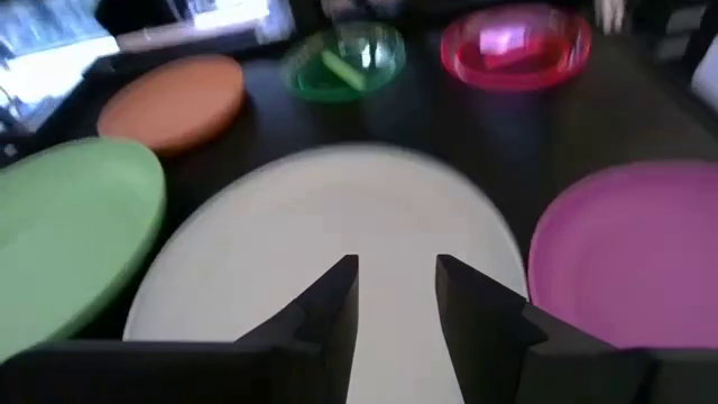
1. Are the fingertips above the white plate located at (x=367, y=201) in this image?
no
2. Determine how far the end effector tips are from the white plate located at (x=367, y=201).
8.0 inches
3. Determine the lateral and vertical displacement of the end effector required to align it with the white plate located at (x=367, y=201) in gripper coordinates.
left by 0.3 inches / down by 1.9 inches
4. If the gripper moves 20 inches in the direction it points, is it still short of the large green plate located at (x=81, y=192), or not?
no
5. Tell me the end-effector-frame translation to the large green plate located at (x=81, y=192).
left by 12.2 inches / down by 2.4 inches / forward by 10.5 inches
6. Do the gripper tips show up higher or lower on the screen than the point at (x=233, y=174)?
lower
